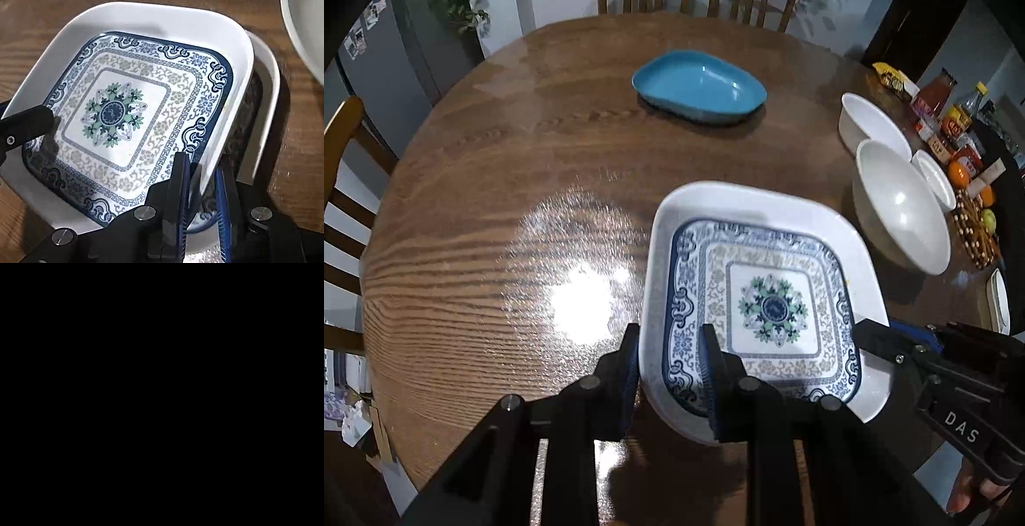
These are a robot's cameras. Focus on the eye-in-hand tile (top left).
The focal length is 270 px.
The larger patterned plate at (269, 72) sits 149 mm from the camera.
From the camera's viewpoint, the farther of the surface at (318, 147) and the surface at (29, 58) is the surface at (29, 58).
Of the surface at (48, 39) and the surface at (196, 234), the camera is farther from the surface at (48, 39).
